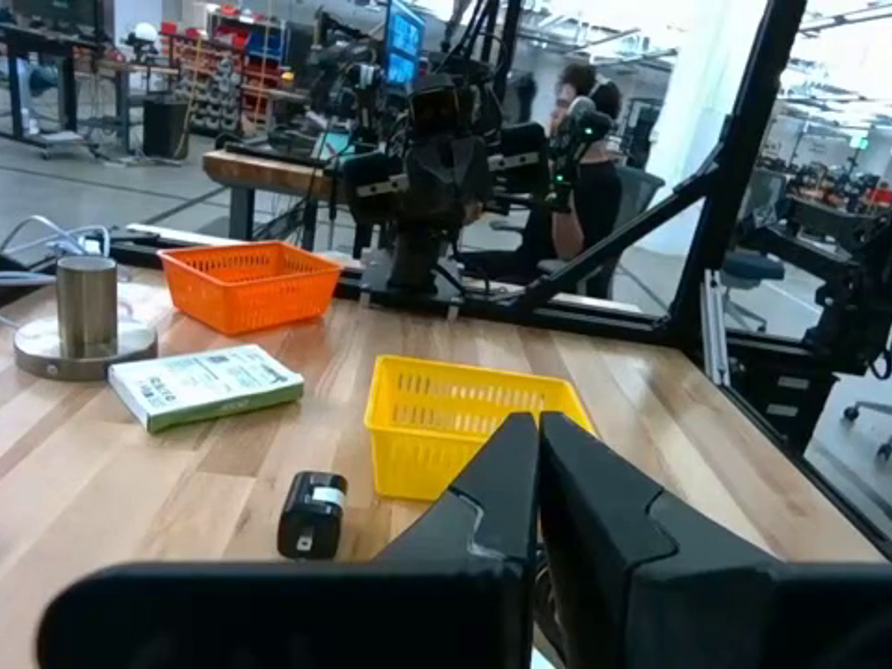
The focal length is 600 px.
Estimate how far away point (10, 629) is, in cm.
26.1
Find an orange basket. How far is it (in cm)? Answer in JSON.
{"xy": [248, 287], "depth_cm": 57.6}
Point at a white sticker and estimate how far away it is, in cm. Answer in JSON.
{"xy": [326, 493], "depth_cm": 34.1}
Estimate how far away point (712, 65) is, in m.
4.02
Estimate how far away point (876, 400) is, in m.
3.39
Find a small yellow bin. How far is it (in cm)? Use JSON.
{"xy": [441, 406], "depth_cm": 48.7}
